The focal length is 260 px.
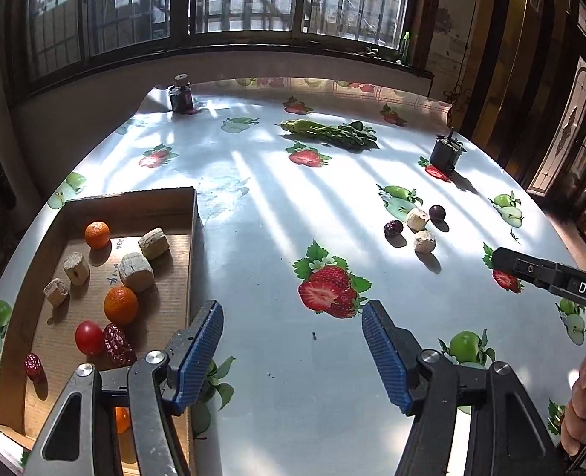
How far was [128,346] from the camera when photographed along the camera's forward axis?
0.542 ft

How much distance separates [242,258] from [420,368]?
0.732 ft

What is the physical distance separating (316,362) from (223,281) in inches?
4.59

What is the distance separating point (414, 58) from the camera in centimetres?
105.8

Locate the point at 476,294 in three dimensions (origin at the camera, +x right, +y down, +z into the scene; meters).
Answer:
(0.224, 0.069, 0.258)

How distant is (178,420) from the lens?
0.494ft

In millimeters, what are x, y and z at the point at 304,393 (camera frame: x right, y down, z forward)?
(9, 123, 181)

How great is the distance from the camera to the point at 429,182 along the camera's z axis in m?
0.42

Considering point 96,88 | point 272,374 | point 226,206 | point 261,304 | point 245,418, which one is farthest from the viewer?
point 96,88

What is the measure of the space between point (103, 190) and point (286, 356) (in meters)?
0.37

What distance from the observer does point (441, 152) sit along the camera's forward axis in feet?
1.46

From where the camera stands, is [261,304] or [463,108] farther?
[463,108]

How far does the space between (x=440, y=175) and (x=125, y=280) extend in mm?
536

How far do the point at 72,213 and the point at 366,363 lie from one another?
1.298ft

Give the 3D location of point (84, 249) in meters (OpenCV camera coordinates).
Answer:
(-0.258, 0.016, 0.249)

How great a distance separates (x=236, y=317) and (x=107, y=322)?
130 millimetres

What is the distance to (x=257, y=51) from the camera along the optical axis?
3.324ft

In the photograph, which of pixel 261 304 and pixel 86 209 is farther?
pixel 86 209

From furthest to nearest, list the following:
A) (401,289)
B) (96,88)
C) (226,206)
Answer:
(96,88), (226,206), (401,289)

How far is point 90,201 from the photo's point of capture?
0.26m

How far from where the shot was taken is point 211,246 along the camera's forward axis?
278 mm

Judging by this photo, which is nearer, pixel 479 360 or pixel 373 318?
pixel 373 318

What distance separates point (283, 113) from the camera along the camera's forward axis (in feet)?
1.91
